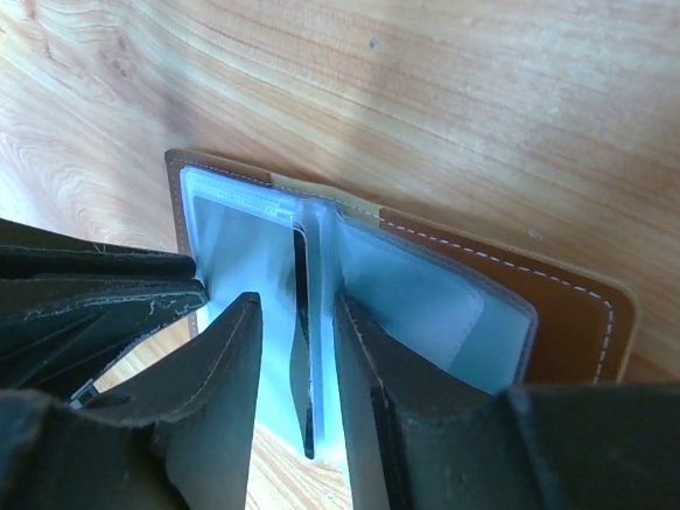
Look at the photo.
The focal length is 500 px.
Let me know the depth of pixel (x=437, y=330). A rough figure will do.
around 13 cm
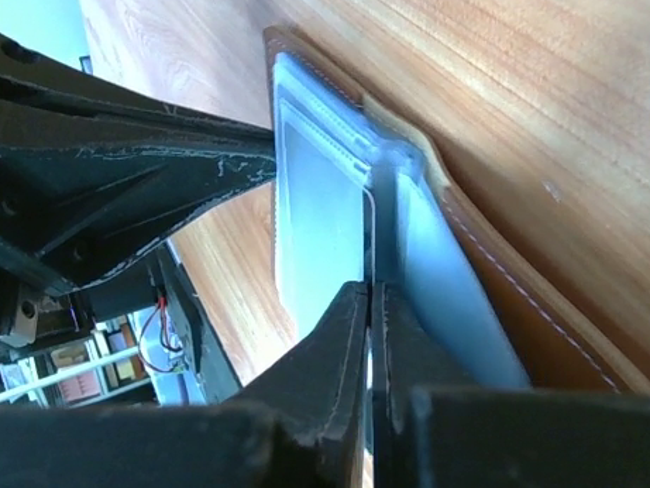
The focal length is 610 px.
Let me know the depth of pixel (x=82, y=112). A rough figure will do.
around 18 cm
